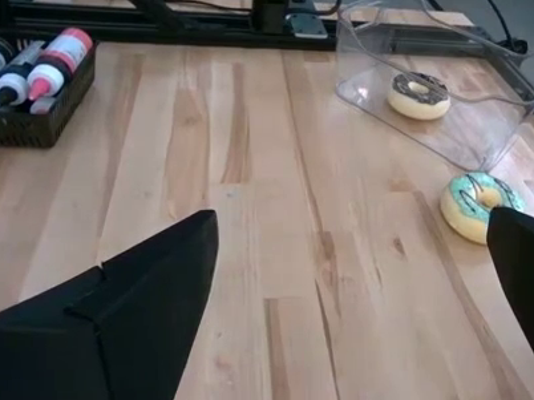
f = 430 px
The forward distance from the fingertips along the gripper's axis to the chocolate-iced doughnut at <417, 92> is 40.4 centimeters.
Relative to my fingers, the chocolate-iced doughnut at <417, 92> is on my right.
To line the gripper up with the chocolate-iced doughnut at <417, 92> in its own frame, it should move 9.7 centimeters to the right and 4.8 centimeters down.
